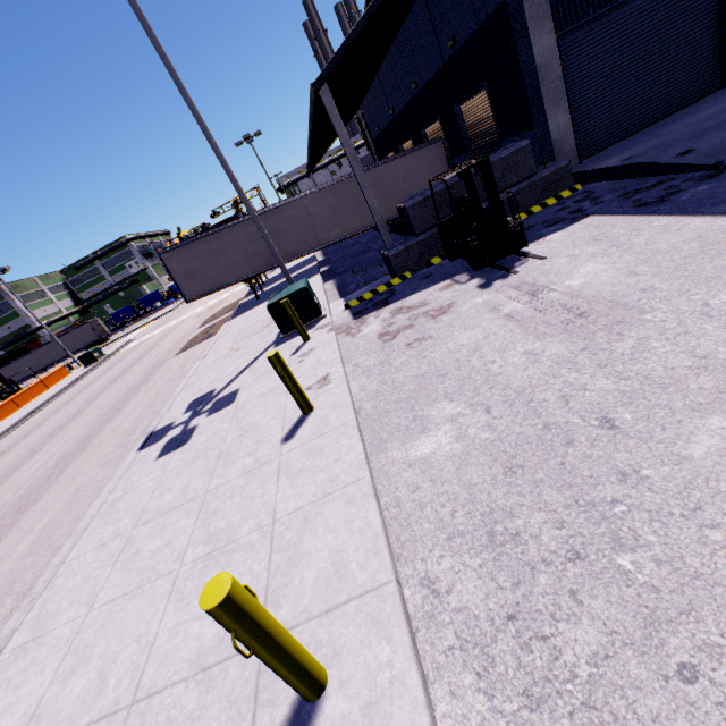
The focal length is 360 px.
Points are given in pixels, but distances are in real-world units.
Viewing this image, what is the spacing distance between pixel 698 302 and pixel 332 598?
5.22 metres

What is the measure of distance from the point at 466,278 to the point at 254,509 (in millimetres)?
6723

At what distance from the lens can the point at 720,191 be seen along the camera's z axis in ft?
21.4

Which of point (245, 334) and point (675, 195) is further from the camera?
point (245, 334)

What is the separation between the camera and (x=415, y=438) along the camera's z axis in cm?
456

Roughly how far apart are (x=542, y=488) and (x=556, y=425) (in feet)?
2.62

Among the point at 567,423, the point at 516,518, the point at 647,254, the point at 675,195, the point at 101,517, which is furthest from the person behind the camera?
the point at 675,195

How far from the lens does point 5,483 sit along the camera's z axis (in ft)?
39.6

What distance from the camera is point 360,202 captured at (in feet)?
61.0

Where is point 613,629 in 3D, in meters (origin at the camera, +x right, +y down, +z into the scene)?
(1.54, 1.64, 2.24)

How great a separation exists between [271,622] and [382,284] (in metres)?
10.5

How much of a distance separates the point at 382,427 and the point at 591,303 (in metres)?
3.57

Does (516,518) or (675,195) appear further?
(675,195)

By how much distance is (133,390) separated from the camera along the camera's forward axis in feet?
51.0

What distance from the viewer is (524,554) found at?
9.29 feet

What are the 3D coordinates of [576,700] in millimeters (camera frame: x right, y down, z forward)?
(1208, 1907, 2051)

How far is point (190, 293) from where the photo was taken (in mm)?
19031

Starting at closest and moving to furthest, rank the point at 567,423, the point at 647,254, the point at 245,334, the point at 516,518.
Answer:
the point at 516,518 < the point at 567,423 < the point at 647,254 < the point at 245,334

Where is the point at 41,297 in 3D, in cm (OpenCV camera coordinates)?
(-6030, -1223, 6806)

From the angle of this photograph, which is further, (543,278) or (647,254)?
(543,278)

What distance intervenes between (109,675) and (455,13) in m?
18.7

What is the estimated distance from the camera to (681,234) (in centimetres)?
586

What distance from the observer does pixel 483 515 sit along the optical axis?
3260mm
